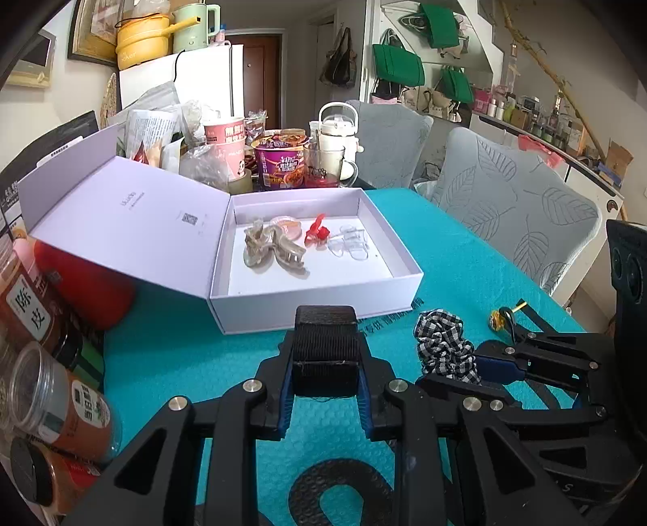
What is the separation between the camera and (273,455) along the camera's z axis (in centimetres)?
15.5

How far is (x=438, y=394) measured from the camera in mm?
95

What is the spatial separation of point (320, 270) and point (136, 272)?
21.2 centimetres

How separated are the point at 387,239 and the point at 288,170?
0.931 ft

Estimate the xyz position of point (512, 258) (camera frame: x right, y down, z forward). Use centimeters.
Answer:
(41.3, -3.4, 42.3)

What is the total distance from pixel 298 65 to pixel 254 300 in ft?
11.167

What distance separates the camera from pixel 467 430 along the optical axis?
0.158 feet

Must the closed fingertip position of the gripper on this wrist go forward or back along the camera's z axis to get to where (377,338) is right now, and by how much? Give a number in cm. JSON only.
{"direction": "forward", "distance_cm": 11.4}

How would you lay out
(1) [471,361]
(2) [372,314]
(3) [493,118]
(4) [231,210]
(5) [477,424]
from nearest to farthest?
1. (5) [477,424]
2. (1) [471,361]
3. (2) [372,314]
4. (4) [231,210]
5. (3) [493,118]

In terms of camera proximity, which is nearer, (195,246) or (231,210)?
(195,246)

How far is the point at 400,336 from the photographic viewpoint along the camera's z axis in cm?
24.7

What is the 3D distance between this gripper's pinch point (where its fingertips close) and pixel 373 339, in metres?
0.129

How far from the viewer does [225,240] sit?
0.289 metres

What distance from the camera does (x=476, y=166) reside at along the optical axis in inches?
18.21

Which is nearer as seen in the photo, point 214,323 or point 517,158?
point 214,323

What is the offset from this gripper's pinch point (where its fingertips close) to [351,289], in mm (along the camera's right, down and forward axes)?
(27, -20, 99)

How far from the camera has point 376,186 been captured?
0.764m

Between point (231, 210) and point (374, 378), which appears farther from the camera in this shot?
point (231, 210)

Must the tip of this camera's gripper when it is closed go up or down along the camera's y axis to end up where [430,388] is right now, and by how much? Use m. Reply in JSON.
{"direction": "down", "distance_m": 0.019}

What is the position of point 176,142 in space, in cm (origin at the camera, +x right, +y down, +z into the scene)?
(-24.8, -22.3, 32.4)

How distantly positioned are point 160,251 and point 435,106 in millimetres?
2473

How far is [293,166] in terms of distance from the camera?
481mm

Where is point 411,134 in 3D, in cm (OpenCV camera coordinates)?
(27.1, -42.4, 63.8)

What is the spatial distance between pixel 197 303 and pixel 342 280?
17.8 centimetres

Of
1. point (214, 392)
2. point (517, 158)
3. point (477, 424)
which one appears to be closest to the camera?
point (477, 424)

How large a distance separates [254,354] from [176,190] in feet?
0.763

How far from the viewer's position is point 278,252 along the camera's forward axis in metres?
0.320
